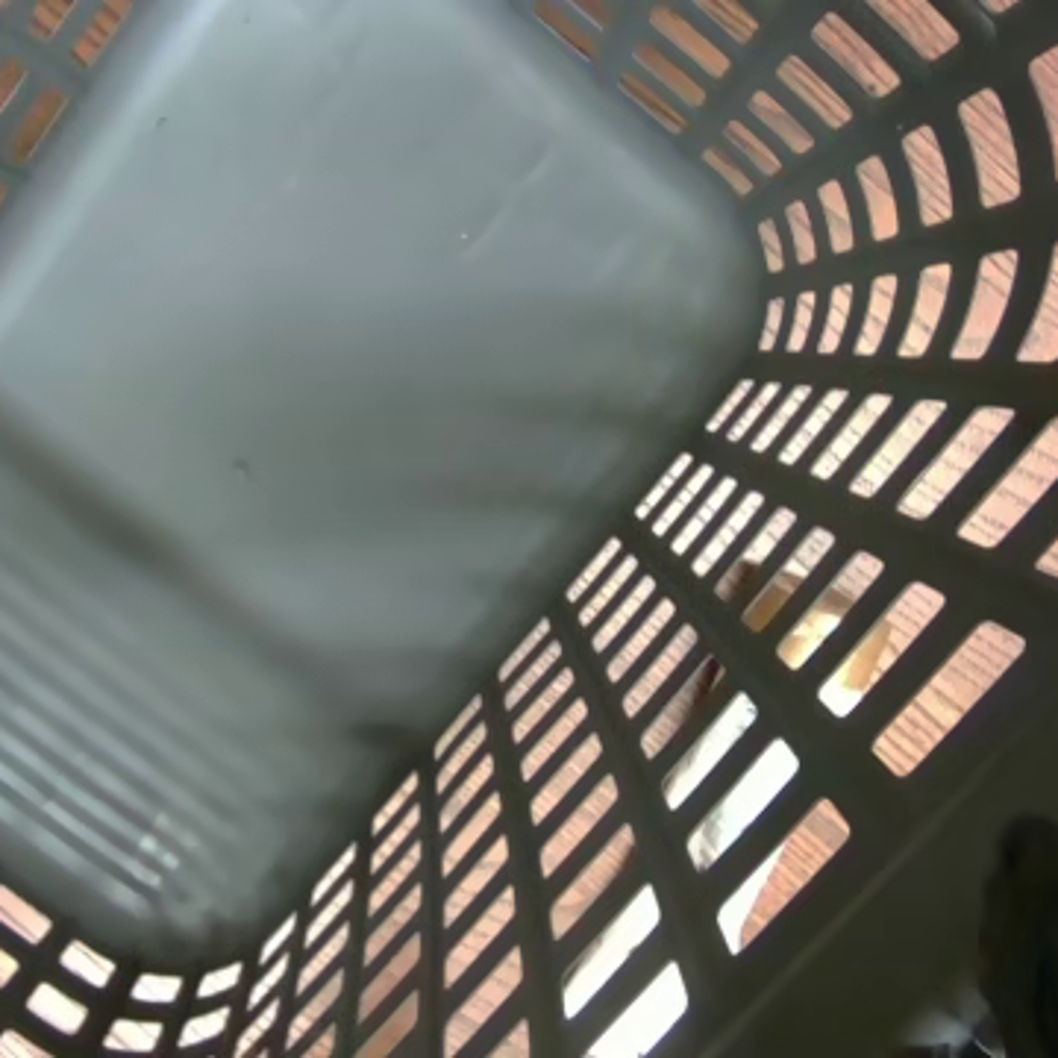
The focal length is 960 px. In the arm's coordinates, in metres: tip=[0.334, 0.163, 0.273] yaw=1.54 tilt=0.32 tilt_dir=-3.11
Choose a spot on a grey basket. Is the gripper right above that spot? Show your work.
Grey basket: at (1021, 515)
Going straight down, the gripper lands at: (477, 525)
Gap right in the image ≈ 0.090 m
Gap up in the image ≈ 0.029 m
Image right, in the arm's axes = (cos(yaw), sin(yaw)) = (cos(1.54), sin(1.54)) = (0.031, 1.000)
Image up, in the arm's axes = (-sin(yaw), cos(yaw)) = (-1.000, 0.031)
Move = gap right · image right + gap up · image up = 0.090 · (0.031, 1.000) + 0.029 · (-1.000, 0.031) = (-0.026, 0.091) m
Goal = tip + move = (0.334, 0.163) + (-0.026, 0.091) = (0.308, 0.254) m
Distance to move = √((-0.026)² + 0.091²) = 0.095 m
Lined up (within 0.02 m)? 0.095 ≥ 0.02, so no
